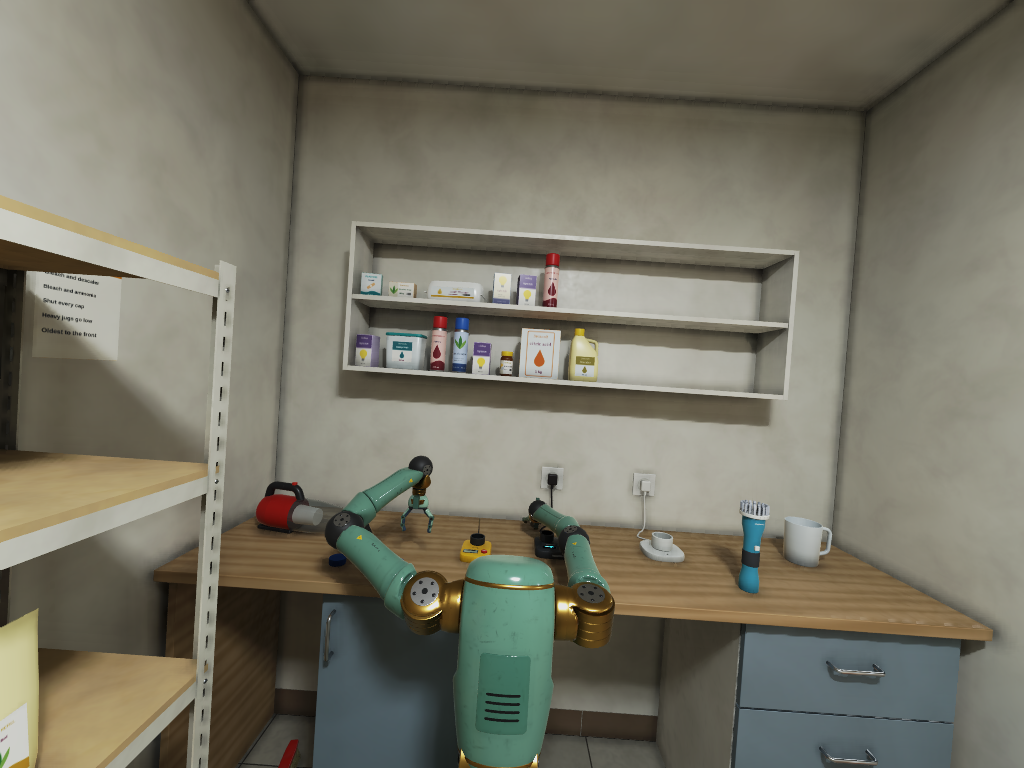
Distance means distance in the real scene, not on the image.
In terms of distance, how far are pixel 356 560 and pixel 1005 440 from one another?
1612mm

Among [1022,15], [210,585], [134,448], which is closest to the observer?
[210,585]

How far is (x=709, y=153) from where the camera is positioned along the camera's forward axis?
152.3cm

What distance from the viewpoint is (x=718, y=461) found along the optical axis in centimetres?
154.1

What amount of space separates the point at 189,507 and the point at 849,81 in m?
2.50

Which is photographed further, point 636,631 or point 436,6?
point 636,631

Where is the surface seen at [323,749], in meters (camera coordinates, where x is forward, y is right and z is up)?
(1.057, -0.493, -0.956)

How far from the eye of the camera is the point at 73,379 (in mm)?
819

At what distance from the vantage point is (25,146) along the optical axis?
2.346ft

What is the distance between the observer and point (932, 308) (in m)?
1.23

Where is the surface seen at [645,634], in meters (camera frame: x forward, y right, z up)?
(1.553, 0.513, -0.962)

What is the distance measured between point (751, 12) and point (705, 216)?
22.42 inches

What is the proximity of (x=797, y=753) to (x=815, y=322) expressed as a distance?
1349 mm

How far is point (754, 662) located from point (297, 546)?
1.29 m

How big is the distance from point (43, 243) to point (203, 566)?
1.672 feet

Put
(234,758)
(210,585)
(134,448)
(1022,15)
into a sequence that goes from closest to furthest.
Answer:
(210,585)
(134,448)
(1022,15)
(234,758)

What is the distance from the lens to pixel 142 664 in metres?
0.68

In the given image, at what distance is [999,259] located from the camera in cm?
106.1

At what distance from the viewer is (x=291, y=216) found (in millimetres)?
1536

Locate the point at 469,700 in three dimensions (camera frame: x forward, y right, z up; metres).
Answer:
(0.720, -0.076, -0.564)

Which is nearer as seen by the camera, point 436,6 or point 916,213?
point 436,6

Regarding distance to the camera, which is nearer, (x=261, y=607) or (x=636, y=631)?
(x=261, y=607)

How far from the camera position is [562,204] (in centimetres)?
152.9
